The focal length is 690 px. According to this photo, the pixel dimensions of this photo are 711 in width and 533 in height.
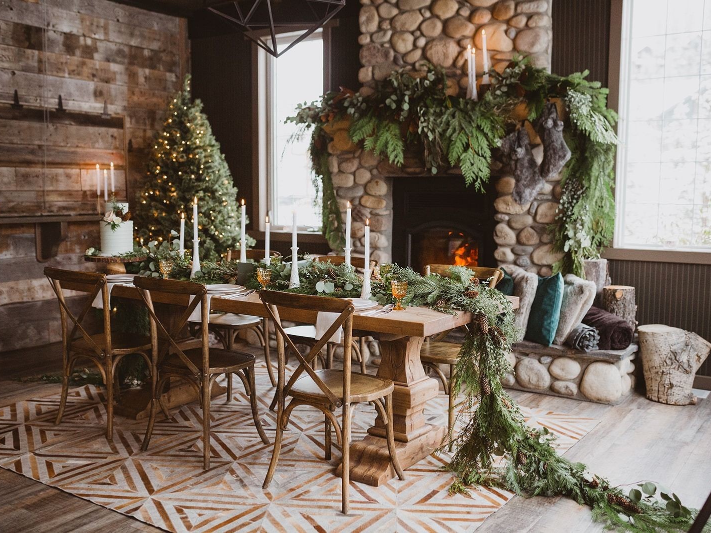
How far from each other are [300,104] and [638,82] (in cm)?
267

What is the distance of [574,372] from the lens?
4597mm

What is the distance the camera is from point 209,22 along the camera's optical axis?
7032 millimetres

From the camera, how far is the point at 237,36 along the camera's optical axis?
6.87 metres

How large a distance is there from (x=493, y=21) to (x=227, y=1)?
103 inches

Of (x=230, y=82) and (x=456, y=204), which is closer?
(x=456, y=204)

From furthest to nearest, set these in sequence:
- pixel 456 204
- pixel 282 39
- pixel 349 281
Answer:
pixel 282 39
pixel 456 204
pixel 349 281

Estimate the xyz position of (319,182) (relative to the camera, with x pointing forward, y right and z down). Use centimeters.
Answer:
(610, -32, -75)

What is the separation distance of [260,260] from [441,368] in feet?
5.37

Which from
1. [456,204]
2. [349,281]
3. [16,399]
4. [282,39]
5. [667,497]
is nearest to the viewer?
[667,497]

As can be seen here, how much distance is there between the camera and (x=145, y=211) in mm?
6300

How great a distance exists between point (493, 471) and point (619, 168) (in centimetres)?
273

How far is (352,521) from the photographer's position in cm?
280

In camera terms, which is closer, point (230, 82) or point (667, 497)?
point (667, 497)

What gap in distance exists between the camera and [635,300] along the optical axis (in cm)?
496

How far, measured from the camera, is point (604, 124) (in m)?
4.76

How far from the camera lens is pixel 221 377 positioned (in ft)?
16.5

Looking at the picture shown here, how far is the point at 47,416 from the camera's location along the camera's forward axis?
13.4 ft

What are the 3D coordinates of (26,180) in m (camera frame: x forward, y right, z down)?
(5.81, -2.80, -0.73)

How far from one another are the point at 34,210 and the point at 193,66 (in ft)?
7.78

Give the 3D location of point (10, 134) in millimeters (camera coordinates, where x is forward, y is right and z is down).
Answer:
(5679, -2866, -1097)

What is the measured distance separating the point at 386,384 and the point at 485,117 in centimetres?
260
